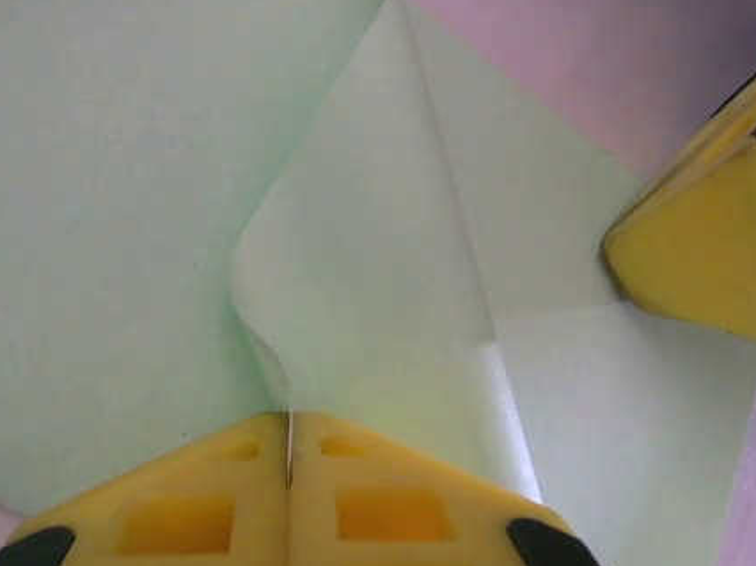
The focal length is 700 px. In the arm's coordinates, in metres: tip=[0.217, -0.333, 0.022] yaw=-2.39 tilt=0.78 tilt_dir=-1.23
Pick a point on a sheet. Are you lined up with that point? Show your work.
Sheet: pixel (377, 247)
Where the gripper would land if it went straight down: (275, 446)
Error right in the image ≈ 0.017 m
Error up in the image ≈ 0.029 m
Image right, in the arm's axes = (cos(yaw), sin(yaw)) = (cos(-2.39), sin(-2.39)) = (-0.731, -0.683)
Image up, in the arm's axes = (-sin(yaw), cos(yaw)) = (0.683, -0.731)
Move = error right · image right + error up · image up = 0.017 · (-0.731, -0.683) + 0.029 · (0.683, -0.731) = (0.007, -0.033) m
Target = tip + move = (0.217, -0.333) + (0.007, -0.033) = (0.224, -0.366) m
Distance to move = √(0.007² + (-0.033)²) = 0.034 m
Lined up (within 0.02 m)? 0.034 ≥ 0.02, so no
